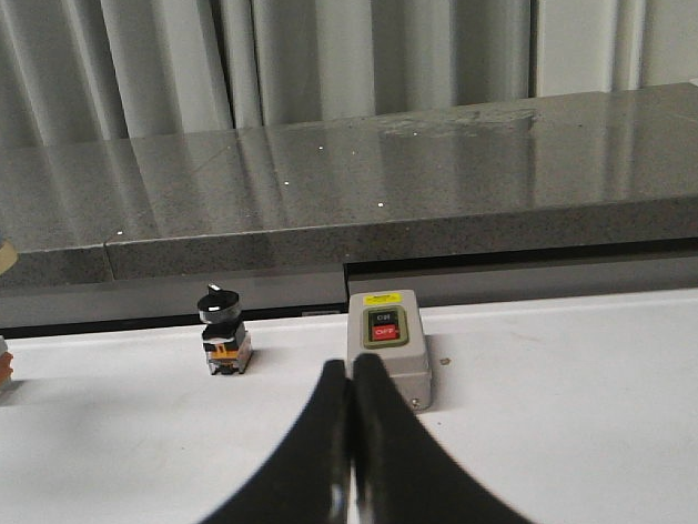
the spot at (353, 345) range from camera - 15.8 inches
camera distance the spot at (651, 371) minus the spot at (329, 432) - 13.3 inches
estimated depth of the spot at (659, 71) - 40.6 inches
